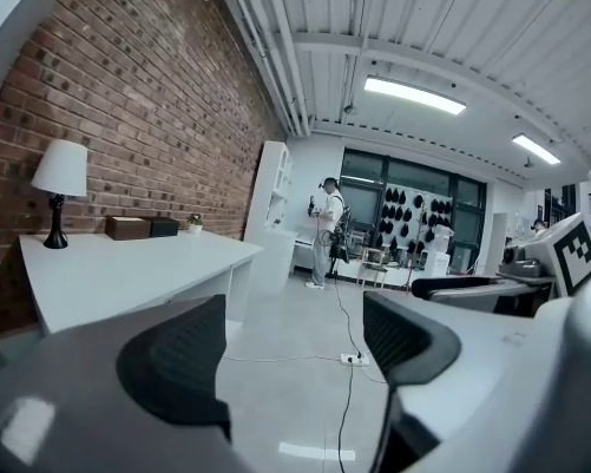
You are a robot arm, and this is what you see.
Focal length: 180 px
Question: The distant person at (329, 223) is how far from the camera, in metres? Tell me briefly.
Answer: Maybe 2.53 m.

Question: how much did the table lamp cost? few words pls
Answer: Can't tell from the photo.

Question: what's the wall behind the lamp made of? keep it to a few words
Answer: Reddish-brown brick.

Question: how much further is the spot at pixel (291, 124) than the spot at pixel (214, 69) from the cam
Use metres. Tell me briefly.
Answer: Just about 1.78 m.

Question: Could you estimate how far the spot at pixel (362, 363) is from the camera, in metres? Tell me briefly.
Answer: About 1.18 m.

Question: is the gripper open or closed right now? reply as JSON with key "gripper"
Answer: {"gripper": "open"}

